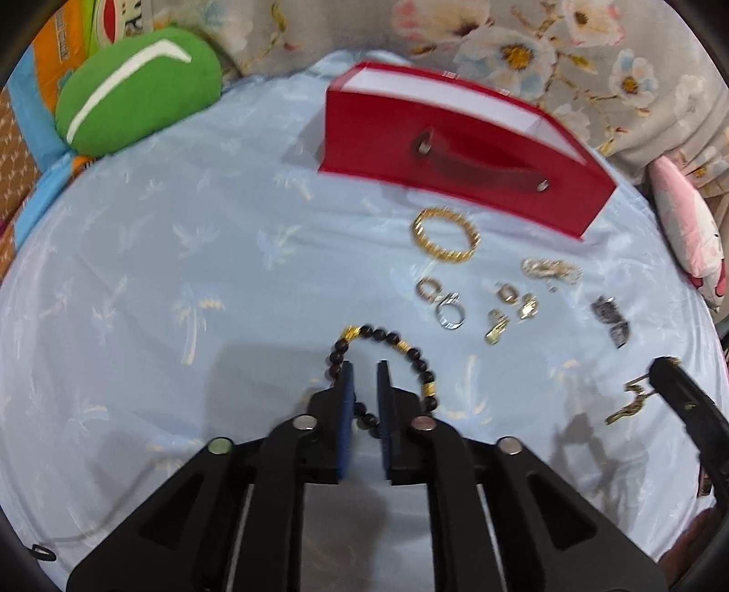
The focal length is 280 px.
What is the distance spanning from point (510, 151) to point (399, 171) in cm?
11.2

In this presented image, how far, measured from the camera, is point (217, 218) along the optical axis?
21.2cm

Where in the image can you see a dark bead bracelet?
[387,337]

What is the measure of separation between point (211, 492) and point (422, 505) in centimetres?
11.3

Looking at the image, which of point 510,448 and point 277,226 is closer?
point 510,448

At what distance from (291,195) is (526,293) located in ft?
0.730

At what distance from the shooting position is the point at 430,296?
188mm

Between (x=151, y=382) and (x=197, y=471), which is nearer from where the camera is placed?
(x=197, y=471)

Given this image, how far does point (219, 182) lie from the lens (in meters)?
0.242

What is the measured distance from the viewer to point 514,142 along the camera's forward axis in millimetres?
203

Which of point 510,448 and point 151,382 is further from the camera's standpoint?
point 151,382

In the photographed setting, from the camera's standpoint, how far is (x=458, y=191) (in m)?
0.263

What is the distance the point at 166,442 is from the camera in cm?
11.2

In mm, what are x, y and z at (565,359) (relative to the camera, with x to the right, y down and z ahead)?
(155, 50, 172)

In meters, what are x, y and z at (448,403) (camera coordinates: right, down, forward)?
(0.049, 0.063, 0.149)

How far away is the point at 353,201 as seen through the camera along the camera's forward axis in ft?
0.793

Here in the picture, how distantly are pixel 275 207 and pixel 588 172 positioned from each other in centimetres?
31.4

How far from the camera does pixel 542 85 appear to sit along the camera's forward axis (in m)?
0.391
